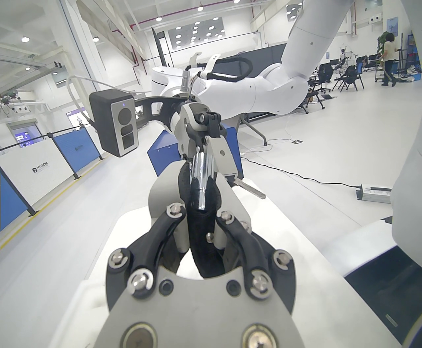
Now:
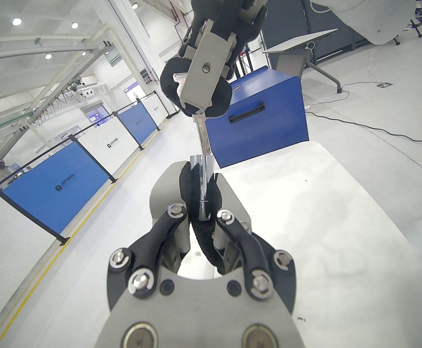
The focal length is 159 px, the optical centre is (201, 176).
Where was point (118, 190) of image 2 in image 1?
[37, 225]
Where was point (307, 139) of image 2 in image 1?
[242, 177]
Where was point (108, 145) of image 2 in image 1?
[34, 169]
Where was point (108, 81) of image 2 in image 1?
[50, 101]
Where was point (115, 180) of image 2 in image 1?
[35, 212]
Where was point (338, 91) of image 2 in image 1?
[264, 144]
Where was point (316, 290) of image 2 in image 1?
hidden
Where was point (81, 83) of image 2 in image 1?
[16, 97]
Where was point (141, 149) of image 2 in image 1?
[77, 177]
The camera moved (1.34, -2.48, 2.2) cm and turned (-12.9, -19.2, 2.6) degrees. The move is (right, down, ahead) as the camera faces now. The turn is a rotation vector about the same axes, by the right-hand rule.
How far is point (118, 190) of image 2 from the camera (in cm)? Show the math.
Same point in image 1: (37, 225)
Lens distortion: too large to triangulate
Estimated depth ≈ 292.7 cm
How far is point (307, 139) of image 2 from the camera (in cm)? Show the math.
Same point in image 1: (242, 177)
Lens distortion: small
Without the rotation = (242, 177) rotated by (12.9, 19.2, -2.6) degrees = (308, 134)
Parallax in y = 134 - 139 = -5 px, too small to triangulate
Estimated depth ≈ 63.1 cm
